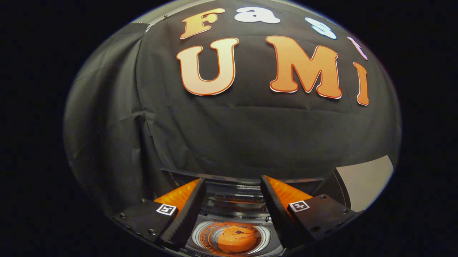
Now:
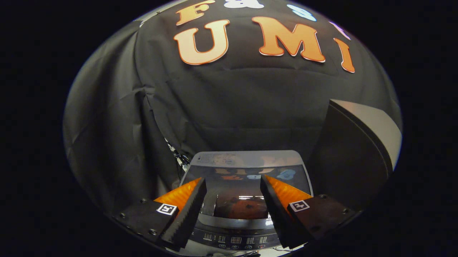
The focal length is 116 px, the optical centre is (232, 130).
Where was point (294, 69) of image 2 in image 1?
[306, 109]
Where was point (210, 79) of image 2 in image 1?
[213, 114]
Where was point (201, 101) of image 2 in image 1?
[202, 135]
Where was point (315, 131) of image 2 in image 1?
[315, 170]
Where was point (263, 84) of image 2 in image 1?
[268, 125]
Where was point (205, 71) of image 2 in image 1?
[208, 104]
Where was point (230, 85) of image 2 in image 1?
[233, 123]
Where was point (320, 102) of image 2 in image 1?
[326, 144]
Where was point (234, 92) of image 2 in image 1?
[236, 131]
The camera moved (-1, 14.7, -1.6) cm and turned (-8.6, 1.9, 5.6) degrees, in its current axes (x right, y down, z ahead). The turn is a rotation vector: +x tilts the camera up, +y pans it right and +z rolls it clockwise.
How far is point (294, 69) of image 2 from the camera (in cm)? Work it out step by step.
Same point in image 1: (306, 109)
Lens distortion: too large to triangulate
Depth ≈ 44.0 cm
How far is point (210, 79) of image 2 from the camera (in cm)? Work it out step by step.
Same point in image 1: (213, 114)
Lens distortion: too large to triangulate
Depth ≈ 54.3 cm
